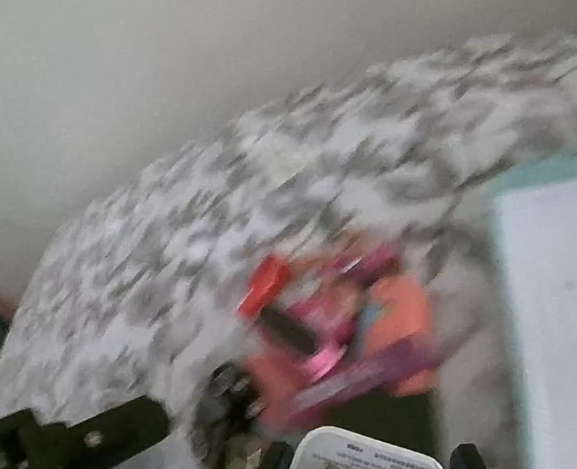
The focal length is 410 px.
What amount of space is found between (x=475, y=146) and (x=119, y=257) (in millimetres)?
436

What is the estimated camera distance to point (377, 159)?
327mm

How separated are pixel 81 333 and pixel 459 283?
1.455 feet

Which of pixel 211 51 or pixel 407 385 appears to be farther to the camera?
pixel 211 51

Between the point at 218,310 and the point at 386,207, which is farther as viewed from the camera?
the point at 218,310

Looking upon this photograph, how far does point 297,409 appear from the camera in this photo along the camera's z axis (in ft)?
0.62

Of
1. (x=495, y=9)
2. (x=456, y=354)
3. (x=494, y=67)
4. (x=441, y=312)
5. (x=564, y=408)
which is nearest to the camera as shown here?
(x=564, y=408)

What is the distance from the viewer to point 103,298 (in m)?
0.47

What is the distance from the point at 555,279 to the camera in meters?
0.18

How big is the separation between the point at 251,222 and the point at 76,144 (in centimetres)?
53.7

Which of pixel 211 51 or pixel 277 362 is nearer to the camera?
pixel 277 362

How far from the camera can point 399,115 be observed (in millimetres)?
356

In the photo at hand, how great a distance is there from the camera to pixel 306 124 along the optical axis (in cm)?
43.7

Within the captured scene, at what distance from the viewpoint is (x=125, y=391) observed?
332 mm

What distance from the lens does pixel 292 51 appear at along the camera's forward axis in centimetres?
50.8

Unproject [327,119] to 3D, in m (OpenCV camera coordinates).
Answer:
(0.036, -0.122, 0.420)

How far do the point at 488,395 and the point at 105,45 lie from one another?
0.66m

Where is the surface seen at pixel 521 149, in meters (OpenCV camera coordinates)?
(0.157, -0.069, 0.253)

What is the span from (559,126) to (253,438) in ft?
0.96

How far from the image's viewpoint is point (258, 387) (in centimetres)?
22.1

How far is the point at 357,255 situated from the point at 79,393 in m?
0.34

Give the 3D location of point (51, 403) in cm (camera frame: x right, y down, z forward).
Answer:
(-30.5, 17.9, 41.8)

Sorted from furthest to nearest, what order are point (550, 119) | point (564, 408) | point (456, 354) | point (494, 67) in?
point (494, 67) > point (550, 119) > point (456, 354) > point (564, 408)
